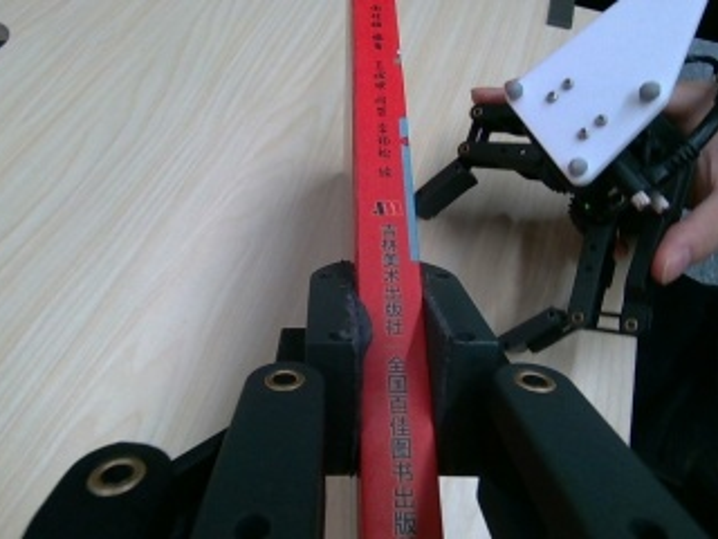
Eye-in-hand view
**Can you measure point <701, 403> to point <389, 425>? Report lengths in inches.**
12.8

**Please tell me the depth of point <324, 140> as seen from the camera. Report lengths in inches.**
13.4

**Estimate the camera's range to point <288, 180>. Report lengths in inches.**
12.6

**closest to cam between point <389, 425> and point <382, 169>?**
point <389, 425>

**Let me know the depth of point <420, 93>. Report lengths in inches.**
14.6

